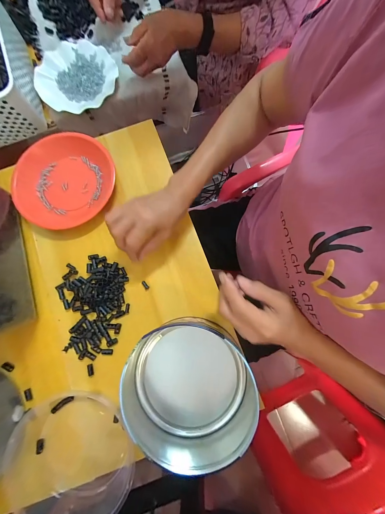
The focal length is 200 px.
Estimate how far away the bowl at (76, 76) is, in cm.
48.3
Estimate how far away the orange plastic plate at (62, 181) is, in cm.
39.8
